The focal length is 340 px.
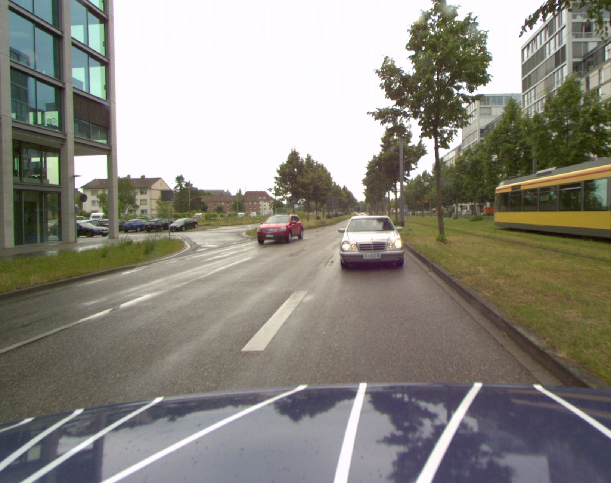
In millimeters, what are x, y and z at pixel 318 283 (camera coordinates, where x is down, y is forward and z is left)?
(994, 8374, -416)

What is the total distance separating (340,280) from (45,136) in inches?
971

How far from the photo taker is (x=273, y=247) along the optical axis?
1845 centimetres

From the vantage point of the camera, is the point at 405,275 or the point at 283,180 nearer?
the point at 405,275

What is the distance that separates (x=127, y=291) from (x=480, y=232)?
18126mm

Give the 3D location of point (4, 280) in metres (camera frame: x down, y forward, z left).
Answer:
(0.96, 10.76, 7.79)

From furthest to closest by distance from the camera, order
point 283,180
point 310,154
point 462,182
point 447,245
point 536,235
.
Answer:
point 310,154
point 462,182
point 283,180
point 536,235
point 447,245

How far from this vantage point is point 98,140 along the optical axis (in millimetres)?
29107

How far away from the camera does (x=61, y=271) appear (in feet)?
40.1

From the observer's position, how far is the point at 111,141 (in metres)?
29.7

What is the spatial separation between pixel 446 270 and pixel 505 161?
30485 mm

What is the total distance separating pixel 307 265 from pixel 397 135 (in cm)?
671

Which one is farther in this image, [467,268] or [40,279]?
[40,279]

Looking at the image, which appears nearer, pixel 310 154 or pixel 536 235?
pixel 536 235

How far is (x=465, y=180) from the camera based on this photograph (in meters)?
42.7

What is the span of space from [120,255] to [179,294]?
952cm

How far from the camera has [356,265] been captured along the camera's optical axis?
28.8ft

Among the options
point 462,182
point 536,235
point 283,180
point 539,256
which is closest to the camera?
point 539,256

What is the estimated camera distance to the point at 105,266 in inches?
512

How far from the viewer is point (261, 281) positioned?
29.6 ft

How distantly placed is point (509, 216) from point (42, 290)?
2108cm

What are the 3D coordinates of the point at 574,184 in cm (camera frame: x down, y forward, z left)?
(-237, 1251, -1143)

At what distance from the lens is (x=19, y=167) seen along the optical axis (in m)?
26.8
